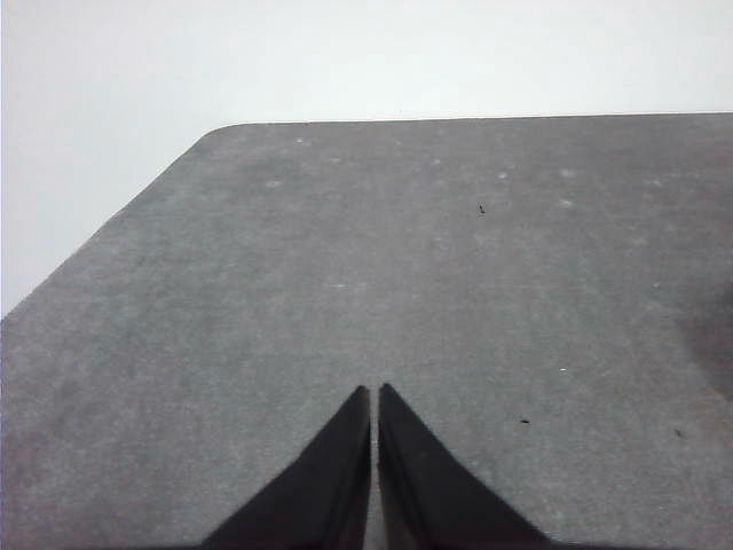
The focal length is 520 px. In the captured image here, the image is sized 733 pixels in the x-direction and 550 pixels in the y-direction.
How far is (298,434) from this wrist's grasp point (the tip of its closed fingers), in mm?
153

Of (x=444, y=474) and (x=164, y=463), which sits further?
(x=164, y=463)

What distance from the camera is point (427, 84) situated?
668 mm

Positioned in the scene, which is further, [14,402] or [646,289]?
[646,289]

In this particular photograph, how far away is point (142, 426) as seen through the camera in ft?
0.891

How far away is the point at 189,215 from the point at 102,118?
1.152 feet

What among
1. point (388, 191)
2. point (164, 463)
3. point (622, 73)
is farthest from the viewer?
point (622, 73)

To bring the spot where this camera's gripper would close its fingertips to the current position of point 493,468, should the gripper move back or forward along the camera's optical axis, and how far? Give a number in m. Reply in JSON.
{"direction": "forward", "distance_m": 0.119}

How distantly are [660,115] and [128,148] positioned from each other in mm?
713

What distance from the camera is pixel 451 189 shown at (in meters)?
0.503

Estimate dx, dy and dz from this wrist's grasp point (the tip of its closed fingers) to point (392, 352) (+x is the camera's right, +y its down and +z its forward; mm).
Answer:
(9, 16, 188)

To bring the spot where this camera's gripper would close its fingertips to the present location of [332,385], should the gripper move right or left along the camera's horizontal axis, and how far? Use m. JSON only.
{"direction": "left", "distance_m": 0.025}

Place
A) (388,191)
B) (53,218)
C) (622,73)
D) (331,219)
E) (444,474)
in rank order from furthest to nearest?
(53,218), (622,73), (388,191), (331,219), (444,474)

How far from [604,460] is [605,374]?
6.0 cm

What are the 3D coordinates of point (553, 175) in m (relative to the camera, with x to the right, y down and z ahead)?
(0.178, -0.100, 0.520)

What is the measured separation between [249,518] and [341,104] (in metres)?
0.667

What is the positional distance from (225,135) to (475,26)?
1.128ft

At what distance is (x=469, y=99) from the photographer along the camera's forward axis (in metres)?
0.674

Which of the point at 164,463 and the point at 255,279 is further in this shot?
the point at 255,279

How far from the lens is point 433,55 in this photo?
2.134 feet

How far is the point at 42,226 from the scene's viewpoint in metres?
0.803

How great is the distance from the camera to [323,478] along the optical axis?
0.269 feet

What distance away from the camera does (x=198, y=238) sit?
1.444 ft

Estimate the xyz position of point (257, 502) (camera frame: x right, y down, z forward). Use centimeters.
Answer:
(-1.7, 3.3, 7.6)

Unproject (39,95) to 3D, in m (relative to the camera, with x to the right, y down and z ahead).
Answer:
(-0.452, -0.243, 0.702)

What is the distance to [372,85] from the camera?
672 mm

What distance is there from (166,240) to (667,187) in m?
0.452
